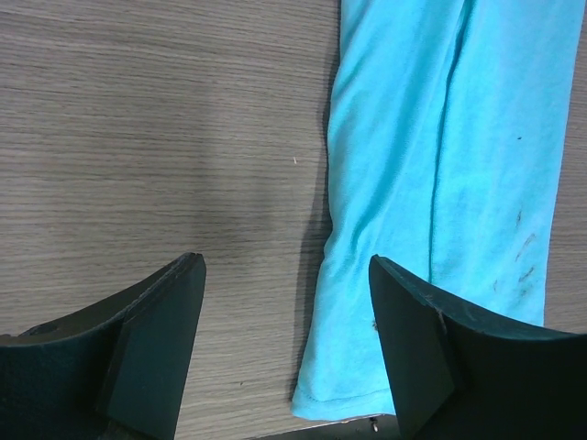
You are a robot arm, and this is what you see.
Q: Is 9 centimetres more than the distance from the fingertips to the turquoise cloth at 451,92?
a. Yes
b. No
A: b
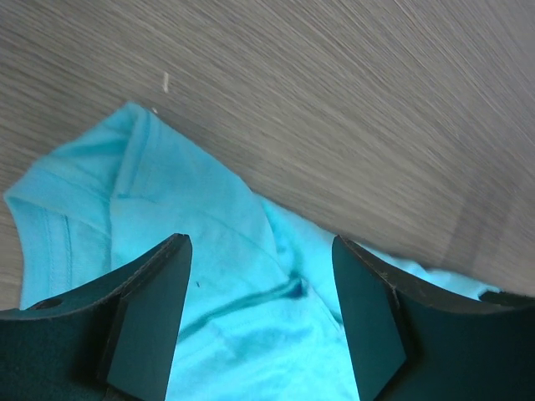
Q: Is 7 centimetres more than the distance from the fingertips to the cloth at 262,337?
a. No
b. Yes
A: a
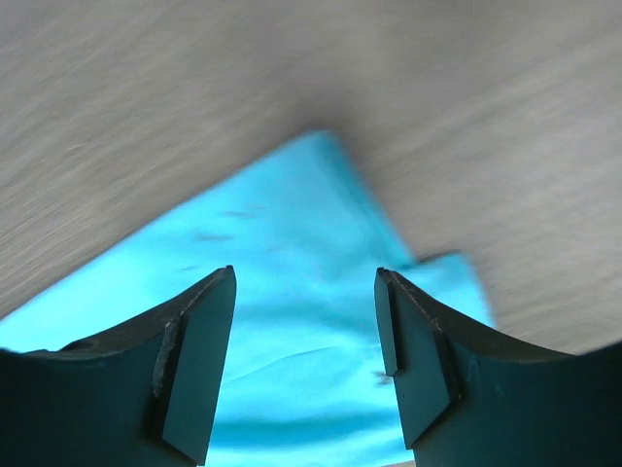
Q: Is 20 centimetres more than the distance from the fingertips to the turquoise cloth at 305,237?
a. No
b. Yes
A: b
